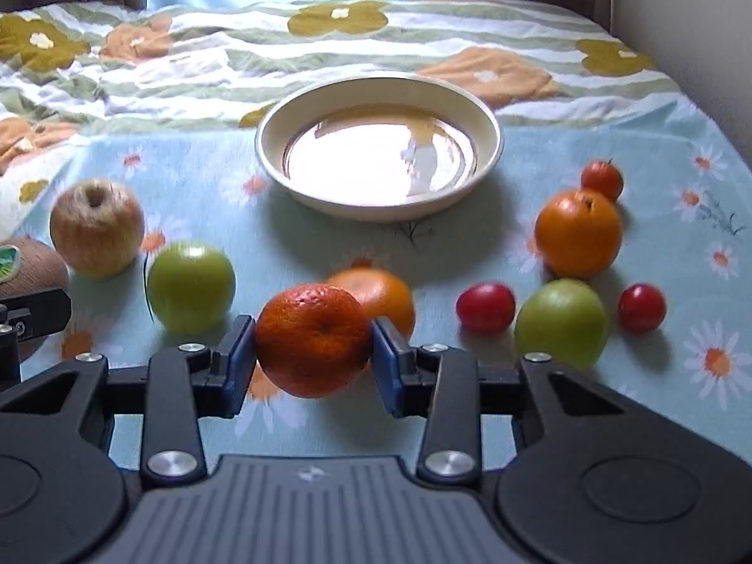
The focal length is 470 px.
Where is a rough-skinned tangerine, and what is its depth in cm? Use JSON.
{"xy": [312, 340], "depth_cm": 12.3}
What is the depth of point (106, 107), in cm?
100.1
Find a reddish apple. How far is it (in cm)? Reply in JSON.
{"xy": [97, 228], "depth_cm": 29.3}
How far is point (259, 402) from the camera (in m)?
0.244
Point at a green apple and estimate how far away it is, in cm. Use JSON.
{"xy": [190, 287], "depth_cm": 26.2}
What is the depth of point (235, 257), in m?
0.332
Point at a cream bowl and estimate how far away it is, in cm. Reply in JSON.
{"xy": [485, 127], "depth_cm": 37.4}
